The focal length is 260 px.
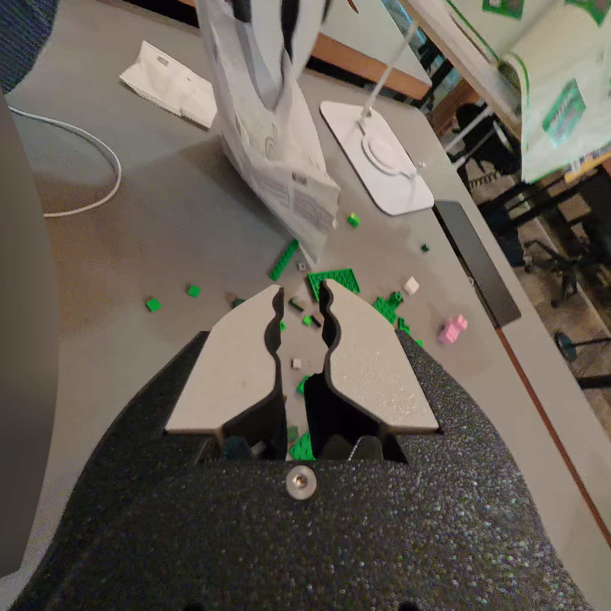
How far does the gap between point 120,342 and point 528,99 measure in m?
0.448

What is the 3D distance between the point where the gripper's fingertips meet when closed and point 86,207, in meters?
0.197

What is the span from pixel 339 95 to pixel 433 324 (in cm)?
43.8

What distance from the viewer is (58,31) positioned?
25.3 centimetres

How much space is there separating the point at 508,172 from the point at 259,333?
7.795ft

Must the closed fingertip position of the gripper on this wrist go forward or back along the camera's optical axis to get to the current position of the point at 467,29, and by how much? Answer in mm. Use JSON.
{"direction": "forward", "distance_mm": 148}

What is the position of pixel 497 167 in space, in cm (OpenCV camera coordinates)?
(131.0, -93.7, 174.6)

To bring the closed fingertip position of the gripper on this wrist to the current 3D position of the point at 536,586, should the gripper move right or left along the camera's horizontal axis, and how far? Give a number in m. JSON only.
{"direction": "right", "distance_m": 0.036}

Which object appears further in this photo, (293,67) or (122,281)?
(122,281)

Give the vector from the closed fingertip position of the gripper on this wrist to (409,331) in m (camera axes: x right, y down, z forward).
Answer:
(0.134, 0.043, 0.182)

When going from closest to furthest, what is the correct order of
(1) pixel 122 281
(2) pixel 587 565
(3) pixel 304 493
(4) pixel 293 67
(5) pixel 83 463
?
1. (3) pixel 304 493
2. (5) pixel 83 463
3. (4) pixel 293 67
4. (1) pixel 122 281
5. (2) pixel 587 565

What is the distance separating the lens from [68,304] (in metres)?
0.180

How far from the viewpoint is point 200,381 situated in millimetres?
75

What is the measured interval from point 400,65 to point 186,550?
75.8 centimetres

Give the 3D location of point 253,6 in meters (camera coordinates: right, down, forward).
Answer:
(-0.029, -0.165, 0.141)

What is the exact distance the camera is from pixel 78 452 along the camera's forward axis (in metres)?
0.155

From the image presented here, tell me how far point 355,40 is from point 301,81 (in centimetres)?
15.6

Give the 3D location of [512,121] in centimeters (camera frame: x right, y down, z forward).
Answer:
(25.5, -22.7, 31.6)

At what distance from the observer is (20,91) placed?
0.217 m

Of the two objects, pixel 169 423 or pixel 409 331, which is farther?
pixel 409 331

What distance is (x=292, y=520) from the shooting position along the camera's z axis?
0.045 meters

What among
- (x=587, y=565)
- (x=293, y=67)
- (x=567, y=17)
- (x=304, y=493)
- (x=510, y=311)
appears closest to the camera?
(x=304, y=493)

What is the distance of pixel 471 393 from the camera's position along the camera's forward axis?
13.28 inches

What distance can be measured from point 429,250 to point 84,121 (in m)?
0.440

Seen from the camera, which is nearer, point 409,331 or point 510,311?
point 409,331

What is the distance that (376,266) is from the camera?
0.343m

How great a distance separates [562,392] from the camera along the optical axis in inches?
17.38
